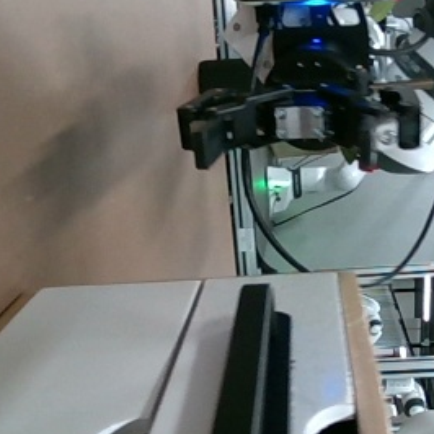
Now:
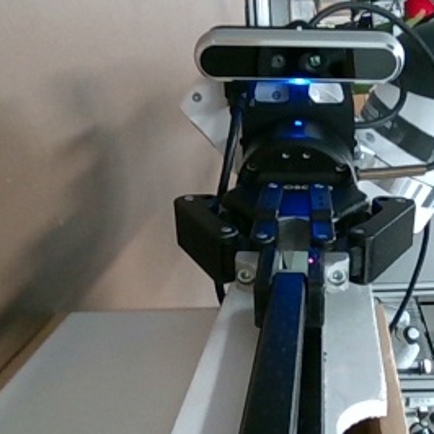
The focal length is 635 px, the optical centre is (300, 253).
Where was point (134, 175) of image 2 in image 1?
[103, 154]
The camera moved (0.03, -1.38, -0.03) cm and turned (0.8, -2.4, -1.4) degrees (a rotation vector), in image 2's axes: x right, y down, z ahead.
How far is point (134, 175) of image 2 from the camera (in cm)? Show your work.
Match in image 1: (103, 154)
Lens distortion: small
Corrected for the turn = (103, 154) rotated by (-0.8, 2.4, 1.4) degrees = (135, 160)
Disparity in y = 160 - 175 = -15 px
Pixels from centre = 160 - 253 = -93 px
Depth = (focal length × move down - pixels from centre × move ahead) / disparity = (635 × (-1.38) - (-93) × (-0.03)) / (-15) = (-876.3 - 2.79) / (-15) = -879.09 / (-15) = 58.6 cm
